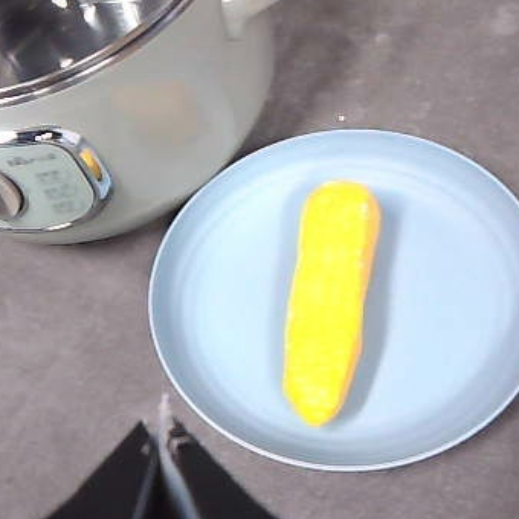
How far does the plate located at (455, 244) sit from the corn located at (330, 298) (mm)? 86
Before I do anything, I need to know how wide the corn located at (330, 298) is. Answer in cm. 3.6
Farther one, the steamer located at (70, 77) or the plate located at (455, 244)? plate
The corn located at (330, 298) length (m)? 0.131
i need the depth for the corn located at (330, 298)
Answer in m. 0.339
